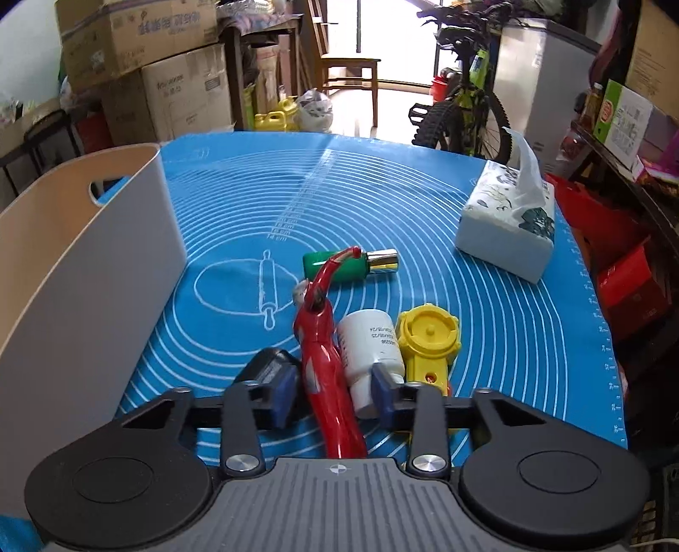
**nearer the camera? the point at <267, 175> or the point at <406, 79>**
The point at <267, 175> is nearer the lens.

**nearer the camera? the point at <172, 323> or the point at <96, 455>**
The point at <96, 455> is nearer the lens.

**nearer the camera? the point at <312, 297> or the point at <578, 280>**
The point at <312, 297> is nearer the lens.

**how far away is the point at <241, 128> from the camera in this shot
Measure in cm.**
I'd estimate 110.3 cm.

**Estimate the true distance between the point at <241, 128> and the point at <267, 175>. Measure in cm.**
It comes to 94.4 cm.

